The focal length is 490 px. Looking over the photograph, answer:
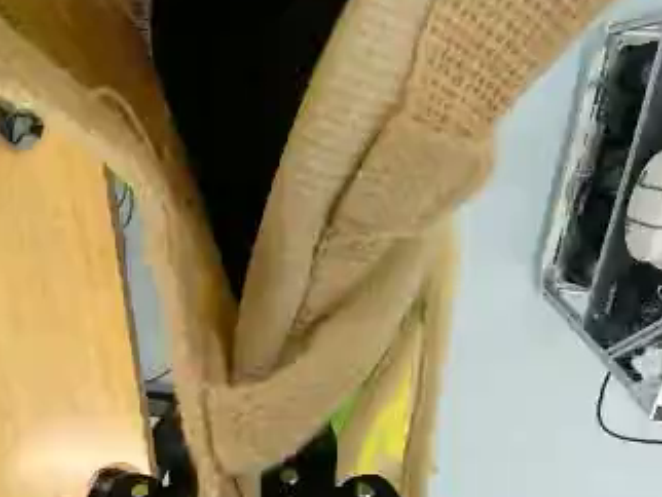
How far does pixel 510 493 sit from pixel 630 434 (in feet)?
1.127

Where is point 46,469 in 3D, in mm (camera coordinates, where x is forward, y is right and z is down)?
(653, -424, 330)

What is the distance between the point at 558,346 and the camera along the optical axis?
1306 millimetres

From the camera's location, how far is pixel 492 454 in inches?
55.39

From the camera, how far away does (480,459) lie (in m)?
1.414

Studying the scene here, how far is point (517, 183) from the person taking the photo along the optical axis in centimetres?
120.6

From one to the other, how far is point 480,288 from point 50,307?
3.292 feet

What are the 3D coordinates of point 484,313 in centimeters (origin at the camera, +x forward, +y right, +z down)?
(129.6, 37.3, 16.5)

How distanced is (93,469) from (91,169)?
17.17 inches

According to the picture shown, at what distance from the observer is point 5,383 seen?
0.615 metres

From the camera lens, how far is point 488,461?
4.637 ft

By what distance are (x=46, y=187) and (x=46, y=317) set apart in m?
0.171

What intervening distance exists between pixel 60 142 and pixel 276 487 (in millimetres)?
521

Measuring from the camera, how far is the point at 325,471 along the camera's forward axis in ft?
0.442

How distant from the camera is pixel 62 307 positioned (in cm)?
57.6

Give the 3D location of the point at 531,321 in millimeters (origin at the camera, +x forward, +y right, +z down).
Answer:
(1293, 483, 183)

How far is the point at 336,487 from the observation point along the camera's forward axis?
128 millimetres
